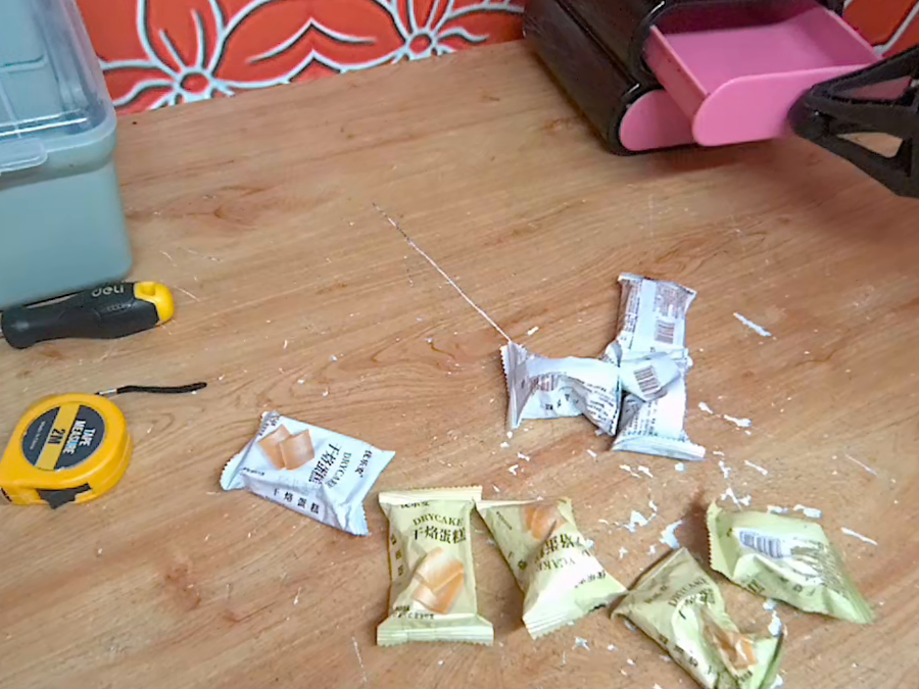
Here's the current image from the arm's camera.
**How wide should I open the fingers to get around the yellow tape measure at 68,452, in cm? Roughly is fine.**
Maybe 6 cm.

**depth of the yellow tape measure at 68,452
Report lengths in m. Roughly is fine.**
Estimated at 0.36 m.

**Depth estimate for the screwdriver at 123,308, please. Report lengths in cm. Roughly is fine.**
It's roughly 42 cm from the lens.

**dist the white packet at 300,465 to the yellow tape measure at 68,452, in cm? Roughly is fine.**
I'd say 12 cm.

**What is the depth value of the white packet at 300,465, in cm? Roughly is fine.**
It's about 36 cm away.

